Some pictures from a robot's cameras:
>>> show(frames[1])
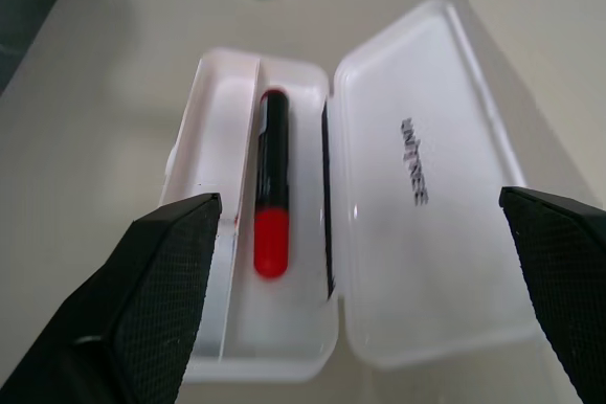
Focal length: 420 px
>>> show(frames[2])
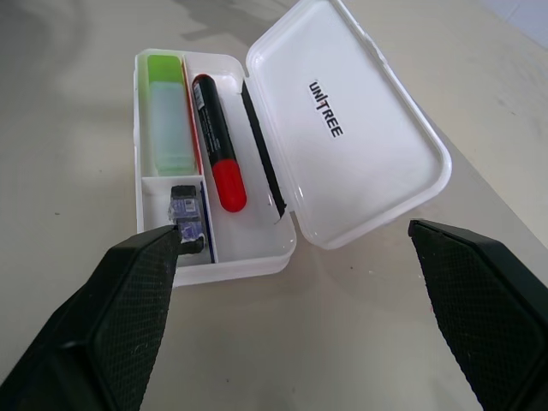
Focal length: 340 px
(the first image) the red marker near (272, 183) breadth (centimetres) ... 1.6
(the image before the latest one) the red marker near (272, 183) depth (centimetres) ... 21.4
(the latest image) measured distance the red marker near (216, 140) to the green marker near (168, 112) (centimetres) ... 4.8
